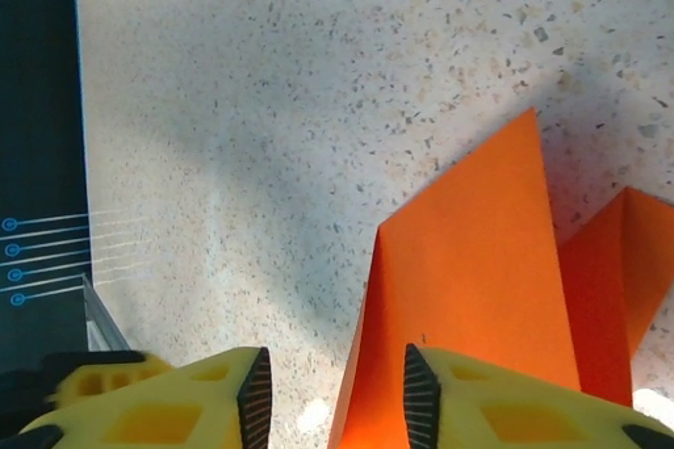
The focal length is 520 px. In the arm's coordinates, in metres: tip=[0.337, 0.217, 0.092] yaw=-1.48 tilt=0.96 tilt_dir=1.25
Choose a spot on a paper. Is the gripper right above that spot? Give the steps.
Paper: pixel (469, 277)
Going straight down, the gripper lands at: (552, 288)
Gap right in the image ~ -0.033 m
Gap up in the image ~ -0.006 m (measured parallel to the ground, though from here the point appears above the landing spot)
Image right, in the arm's axes = (cos(yaw), sin(yaw)) = (cos(-1.48), sin(-1.48)) = (0.091, -0.996)
Image up, in the arm's axes = (-sin(yaw), cos(yaw)) = (0.996, 0.091)
Move = gap right * image right + gap up * image up = -0.033 * (0.091, -0.996) + (-0.006) * (0.996, 0.091) = (-0.009, 0.032) m
Goal = tip + move = (0.337, 0.217) + (-0.009, 0.032) = (0.328, 0.249) m
Distance to move = sqrt((-0.009)**2 + 0.032**2) = 0.033 m
Lined up (within 0.02 m)? 0.033 >= 0.02, so no
